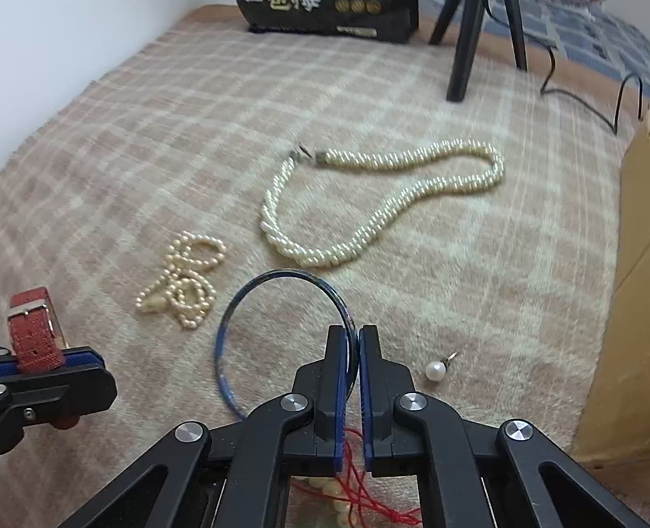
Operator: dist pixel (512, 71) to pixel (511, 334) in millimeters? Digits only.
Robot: 301
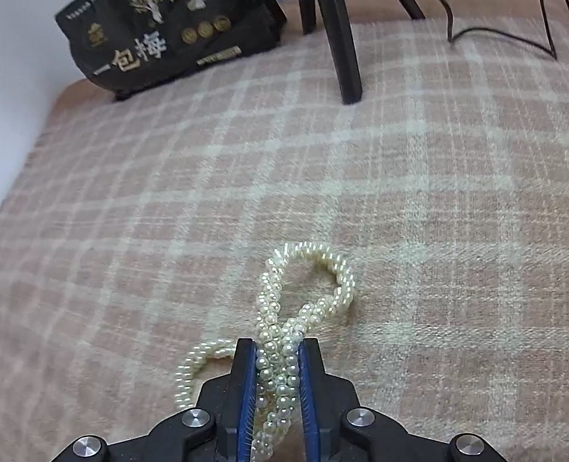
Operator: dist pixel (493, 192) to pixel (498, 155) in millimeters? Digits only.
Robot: 27
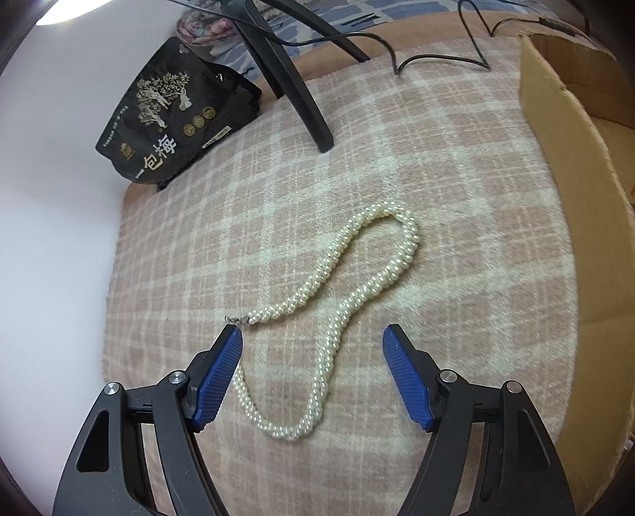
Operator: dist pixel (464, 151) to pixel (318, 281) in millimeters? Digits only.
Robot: 121
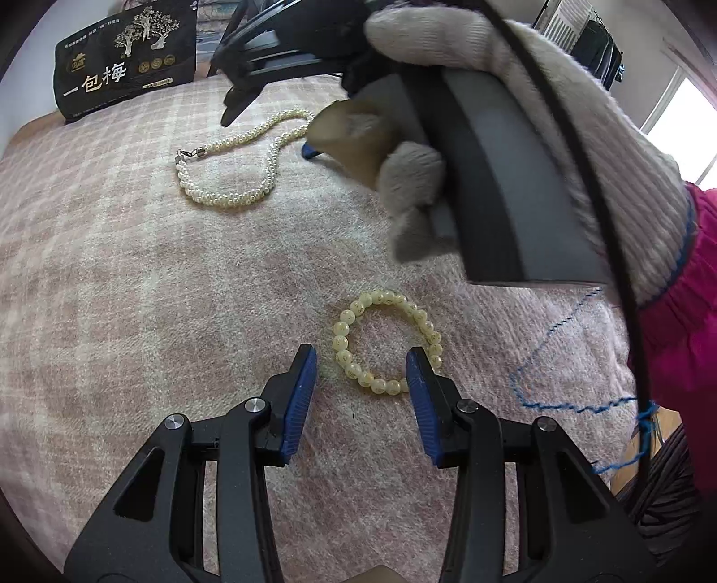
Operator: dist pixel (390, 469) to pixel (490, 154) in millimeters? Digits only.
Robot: 135
